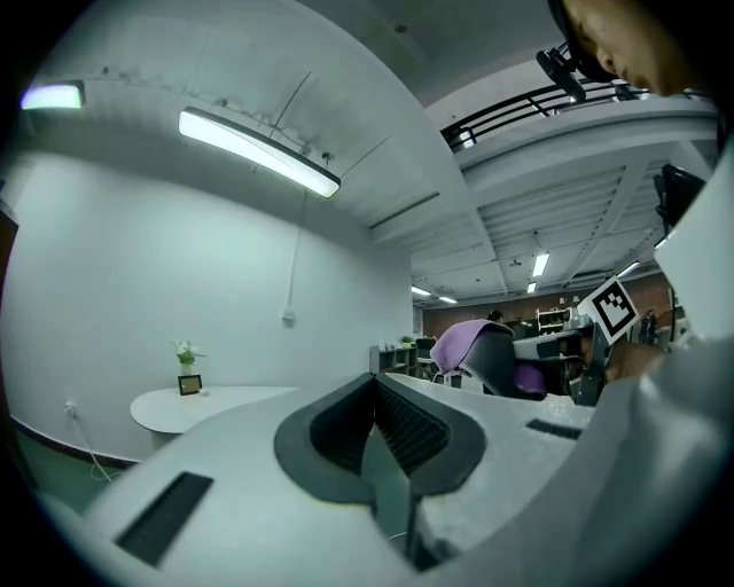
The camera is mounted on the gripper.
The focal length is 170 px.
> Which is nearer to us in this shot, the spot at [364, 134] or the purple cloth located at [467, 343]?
the purple cloth located at [467, 343]
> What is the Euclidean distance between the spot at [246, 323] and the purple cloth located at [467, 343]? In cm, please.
approx. 137.9 centimeters
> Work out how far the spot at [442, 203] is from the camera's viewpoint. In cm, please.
approx. 159.7 centimeters
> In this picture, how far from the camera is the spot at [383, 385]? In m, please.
approx. 0.095 meters
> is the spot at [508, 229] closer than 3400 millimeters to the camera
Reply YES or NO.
YES
